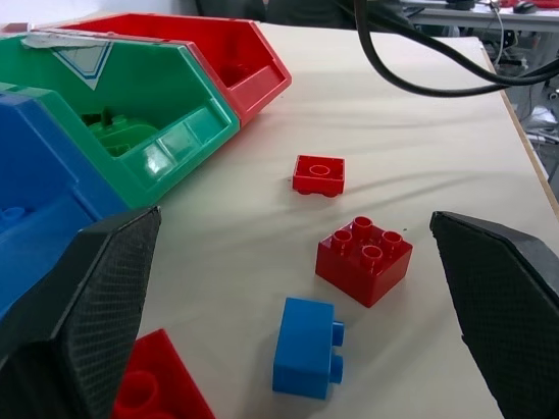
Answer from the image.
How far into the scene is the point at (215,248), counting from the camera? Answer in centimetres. 20.9 centimetres
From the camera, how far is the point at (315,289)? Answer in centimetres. 18.8 centimetres
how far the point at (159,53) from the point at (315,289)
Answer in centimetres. 19.0 centimetres
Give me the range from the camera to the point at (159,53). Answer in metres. 0.266 metres
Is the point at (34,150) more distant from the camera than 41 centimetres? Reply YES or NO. NO
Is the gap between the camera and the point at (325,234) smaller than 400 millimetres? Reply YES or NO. YES
